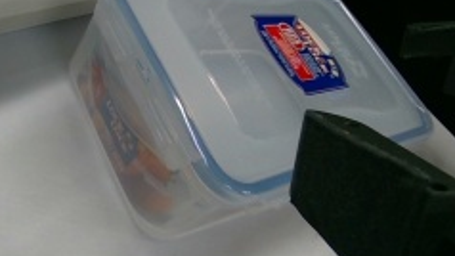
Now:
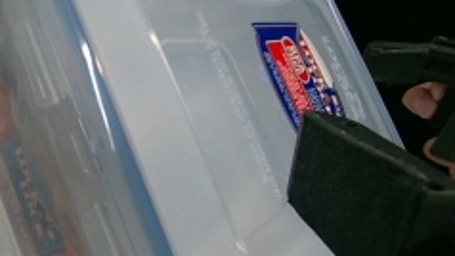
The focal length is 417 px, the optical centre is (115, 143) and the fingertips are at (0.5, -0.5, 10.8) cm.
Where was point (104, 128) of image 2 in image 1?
[150, 64]
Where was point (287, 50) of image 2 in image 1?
[284, 31]
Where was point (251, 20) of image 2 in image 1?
[251, 13]
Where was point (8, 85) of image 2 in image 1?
[100, 65]
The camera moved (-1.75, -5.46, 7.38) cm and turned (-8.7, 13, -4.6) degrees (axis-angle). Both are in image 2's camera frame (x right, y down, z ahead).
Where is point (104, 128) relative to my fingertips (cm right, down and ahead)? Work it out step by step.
Same point in image 1: (150, 64)
Lens distortion: small
With the camera's turn undone = (150, 64) rotated by (8.7, -13, 4.6) degrees = (63, -6)
Parallax in y = -6 − 128 = -134 px
Pixels from centre = -6 − 143 = -149 px
Depth = (focal length × move down − pixels from centre × move ahead) / parallax = (417 × (-5.46) − (-149) × 7.38) / (-134) = (-2276.82 − (-1099.62)) / (-134) = -1177.2 / (-134) = 8.8 cm
Right of the camera = (x − centre x) × depth / focal length = (104 − 115) × 8.8 / 417 = -0.2 cm
Down from the camera = (y − centre y) × depth / focal length = (128 − 143) × 8.8 / 417 = -0.3 cm
From the fingertips = (right, down, depth) − fingertips = (-0.2, -0.3, 8.8) − (0.5, -0.5, 10.8) = (-0.7, 0.2, -2.0) cm
If I closed now, would that point be between the fingertips? yes
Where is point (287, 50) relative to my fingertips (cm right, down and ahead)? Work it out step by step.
Same point in image 1: (284, 31)
Lens distortion: small
With the camera's turn undone = (284, 31) rotated by (8.7, -13, 4.6) degrees = (198, -20)
Parallax in x = 198 − 287 = -89 px
Pixels from centre = 198 − 115 = 83 px
Depth = (focal length × move right − pixels from centre × move ahead) / parallax = (417 × (-1.75) − 83 × 7.38) / (-89) = (-729.75 − 612.54) / (-89) = -1342.29 / (-89) = 15.1 cm
Right of the camera = (x − centre x) × depth / focal length = (287 − 115) × 15.1 / 417 = 6.2 cm
Down from the camera = (y − centre y) × depth / focal length = (50 − 143) × 15.1 / 417 = -3.4 cm
From the fingertips = (right, down, depth) − fingertips = (6.2, -3.4, 15.1) − (0.5, -0.5, 10.8) = (5.7, -2.9, 4.3) cm
If I closed now, would that point be between the fingertips? no
